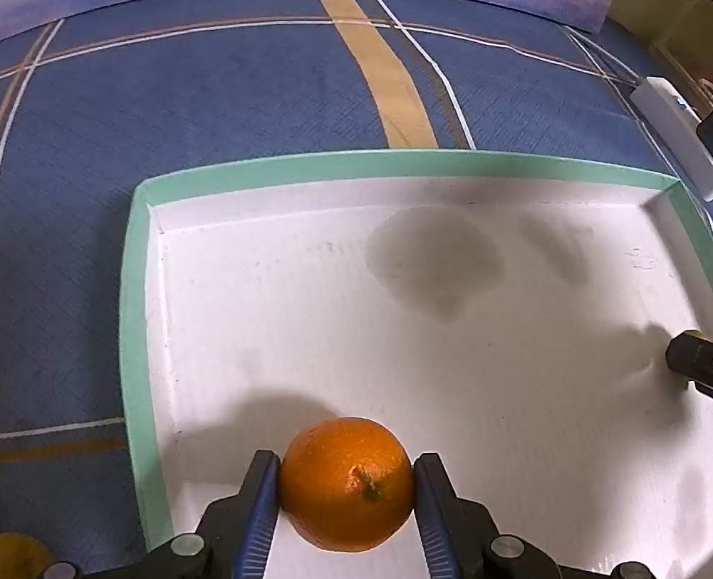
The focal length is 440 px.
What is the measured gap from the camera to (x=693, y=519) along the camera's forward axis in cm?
14.8

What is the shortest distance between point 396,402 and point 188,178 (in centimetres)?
10.6

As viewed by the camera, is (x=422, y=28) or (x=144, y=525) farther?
(x=422, y=28)

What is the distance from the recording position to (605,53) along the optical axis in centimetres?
32.5

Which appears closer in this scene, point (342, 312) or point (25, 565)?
point (25, 565)

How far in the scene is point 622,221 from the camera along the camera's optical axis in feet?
0.721

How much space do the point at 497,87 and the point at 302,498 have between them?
251 mm

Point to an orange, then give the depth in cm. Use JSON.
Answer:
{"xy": [347, 484], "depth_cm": 10.1}

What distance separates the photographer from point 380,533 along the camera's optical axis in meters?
0.101

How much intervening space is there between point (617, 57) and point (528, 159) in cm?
32.1

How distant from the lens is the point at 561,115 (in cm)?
25.0

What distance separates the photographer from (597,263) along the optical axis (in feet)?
0.652

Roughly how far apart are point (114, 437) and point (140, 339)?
39 millimetres

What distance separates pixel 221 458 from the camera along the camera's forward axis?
0.127 meters

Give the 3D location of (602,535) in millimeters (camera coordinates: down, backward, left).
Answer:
(97, -138, -104)

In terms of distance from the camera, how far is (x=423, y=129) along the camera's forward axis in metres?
0.206

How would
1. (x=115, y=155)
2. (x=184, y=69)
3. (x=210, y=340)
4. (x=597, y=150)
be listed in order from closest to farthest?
(x=210, y=340) → (x=115, y=155) → (x=184, y=69) → (x=597, y=150)

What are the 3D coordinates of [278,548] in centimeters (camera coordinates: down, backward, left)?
(8.1, -11.8, 2.4)
